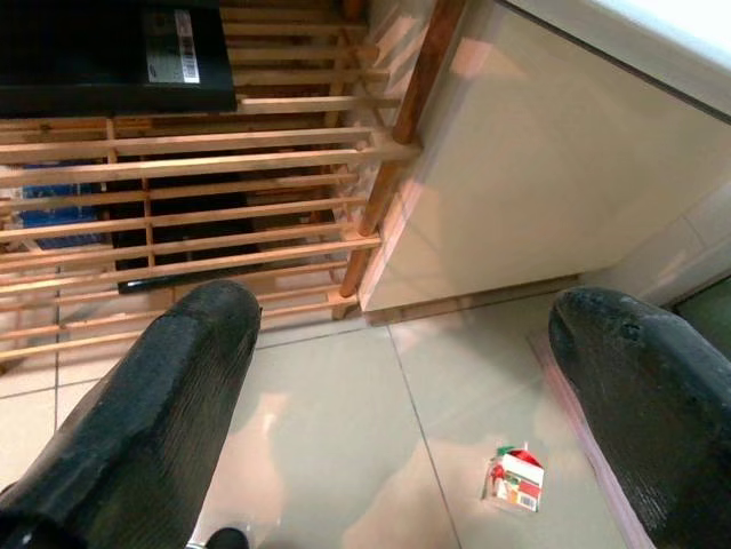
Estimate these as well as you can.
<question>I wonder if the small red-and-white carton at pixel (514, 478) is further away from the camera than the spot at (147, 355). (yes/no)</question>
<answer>yes</answer>
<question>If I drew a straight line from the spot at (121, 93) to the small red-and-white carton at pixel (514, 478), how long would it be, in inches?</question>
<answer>31.0 in</answer>
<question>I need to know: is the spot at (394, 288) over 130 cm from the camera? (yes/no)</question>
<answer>no</answer>
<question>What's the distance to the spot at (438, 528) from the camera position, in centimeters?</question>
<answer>73.5 cm</answer>
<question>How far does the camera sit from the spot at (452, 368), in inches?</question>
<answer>34.6 in</answer>
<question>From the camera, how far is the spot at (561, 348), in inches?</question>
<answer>3.9 in</answer>
